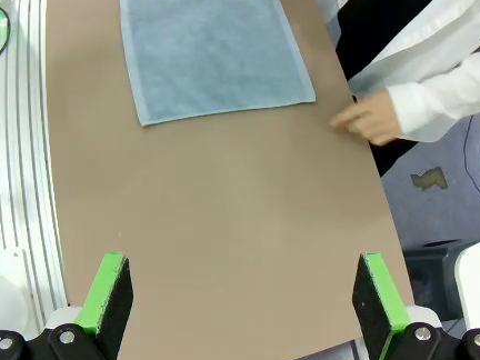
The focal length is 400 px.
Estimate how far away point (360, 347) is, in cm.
145.7
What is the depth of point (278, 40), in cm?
81.1
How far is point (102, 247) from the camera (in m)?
0.64
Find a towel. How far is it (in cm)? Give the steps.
Location: (212, 45)
Edges: (124, 55), (293, 32)
Apparent size = √((293 − 124)² + (55 − 32)²) = 171 px
Real size ≈ 35.3 cm
Distance from the camera = focal length × real size ÷ apparent size = 400 × 35.3 ÷ 171 = 82.6 cm
